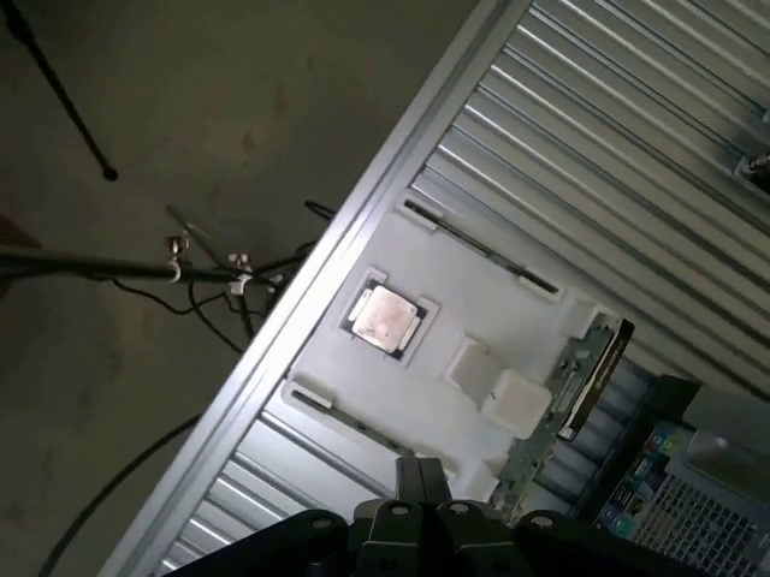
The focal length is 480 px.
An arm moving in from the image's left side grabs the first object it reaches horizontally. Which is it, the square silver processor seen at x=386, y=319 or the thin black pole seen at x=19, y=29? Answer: the thin black pole
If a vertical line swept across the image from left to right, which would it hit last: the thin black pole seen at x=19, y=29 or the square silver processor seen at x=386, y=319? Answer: the square silver processor
